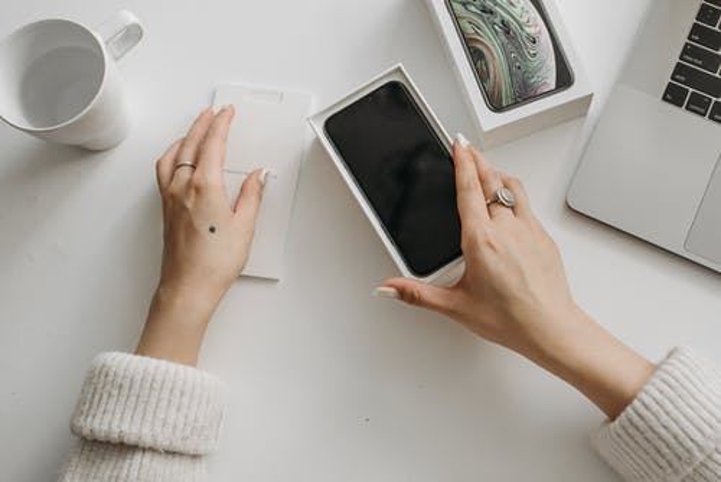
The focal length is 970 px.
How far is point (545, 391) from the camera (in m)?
0.71
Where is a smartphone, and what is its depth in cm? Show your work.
Location: (401, 173)
Opposite edges: (365, 95), (443, 266)
Size in pixels = √((443 - 365)² + (266 - 95)²) = 188 px
True size ≈ 13.8 cm
Distance = focal length · true size / size in pixels = 970 · 13.8 / 188 = 71.2 cm
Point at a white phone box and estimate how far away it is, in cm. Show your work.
Location: (348, 176)
Opposite edges: (362, 87), (423, 280)
Size in pixels = √((423 - 362)² + (280 - 87)²) = 202 px
True size ≈ 14.9 cm
Distance = focal length · true size / size in pixels = 970 · 14.9 / 202 = 71.5 cm
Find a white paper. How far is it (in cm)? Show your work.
Location: (268, 149)
Opposite edges: (263, 88), (273, 279)
Size in pixels = √((273 - 263)² + (279 - 88)²) = 191 px
True size ≈ 14.8 cm
Distance = focal length · true size / size in pixels = 970 · 14.8 / 191 = 75.2 cm
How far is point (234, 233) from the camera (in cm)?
71.9
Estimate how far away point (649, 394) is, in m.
0.66
